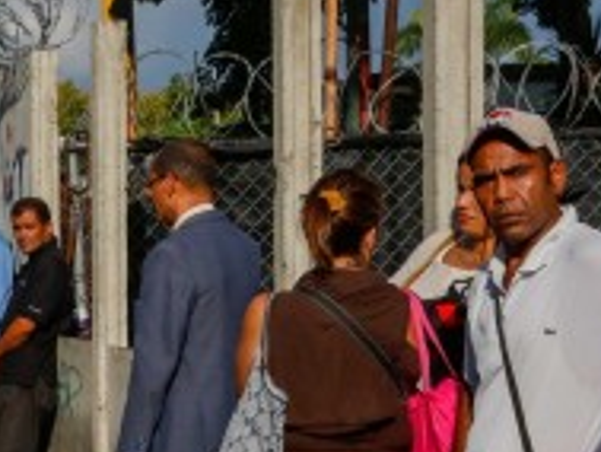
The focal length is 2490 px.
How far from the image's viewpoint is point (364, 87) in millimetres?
12210

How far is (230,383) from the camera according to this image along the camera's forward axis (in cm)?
761

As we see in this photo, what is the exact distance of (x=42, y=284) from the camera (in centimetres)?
1097

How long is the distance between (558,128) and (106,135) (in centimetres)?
278

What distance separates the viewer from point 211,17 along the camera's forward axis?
1060 inches

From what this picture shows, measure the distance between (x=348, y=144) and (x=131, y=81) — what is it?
298 cm

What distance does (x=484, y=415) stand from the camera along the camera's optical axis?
5206 millimetres

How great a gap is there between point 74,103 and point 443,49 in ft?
31.5

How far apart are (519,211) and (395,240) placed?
4.12 metres

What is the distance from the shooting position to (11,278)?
12.2 metres

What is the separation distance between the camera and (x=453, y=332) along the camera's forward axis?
6.06m

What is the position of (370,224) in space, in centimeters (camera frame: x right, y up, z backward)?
(17, 0, -606)

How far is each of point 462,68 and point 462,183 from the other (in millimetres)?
1132

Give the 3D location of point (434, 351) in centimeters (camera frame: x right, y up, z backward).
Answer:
(31, -30, -596)

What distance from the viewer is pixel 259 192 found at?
1029 cm

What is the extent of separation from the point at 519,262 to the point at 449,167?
1928 millimetres

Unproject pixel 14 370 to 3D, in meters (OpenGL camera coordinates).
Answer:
(-1.28, -0.65, -11.15)

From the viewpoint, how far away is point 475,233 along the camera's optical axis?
6296 mm
